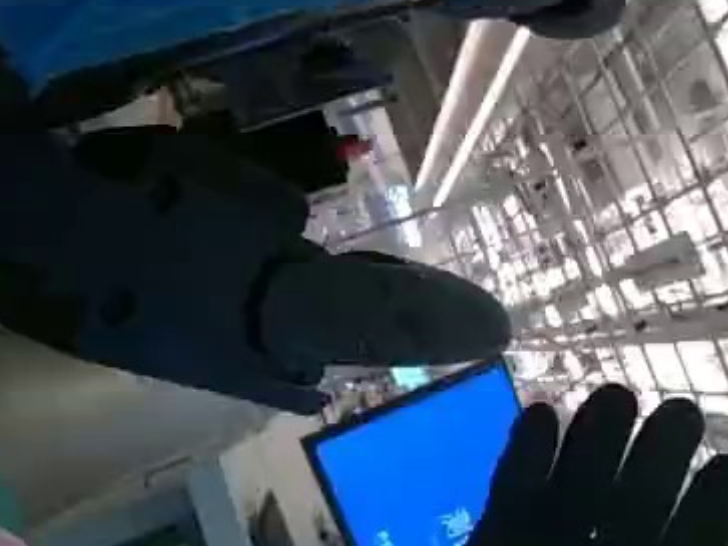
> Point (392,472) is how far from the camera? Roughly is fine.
About 125 cm from the camera.
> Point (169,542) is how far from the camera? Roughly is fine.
About 107 cm from the camera.
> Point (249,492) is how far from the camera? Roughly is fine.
About 116 cm from the camera.
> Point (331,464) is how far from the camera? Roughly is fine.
About 123 cm from the camera.
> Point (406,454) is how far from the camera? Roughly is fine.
About 125 cm from the camera.
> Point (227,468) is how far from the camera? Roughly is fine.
About 109 cm from the camera.
